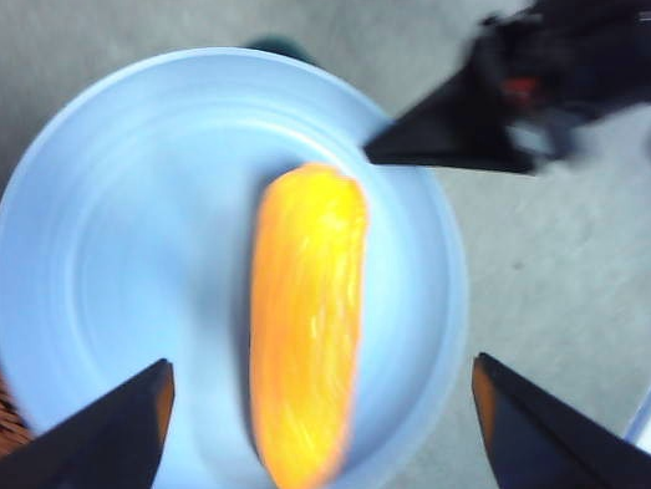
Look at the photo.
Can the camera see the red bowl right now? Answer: No.
Does this frame include the corn? Answer: Yes.
what depth is pixel x=552, y=311 at
[centimeters] Answer: About 41.8 centimetres from the camera.
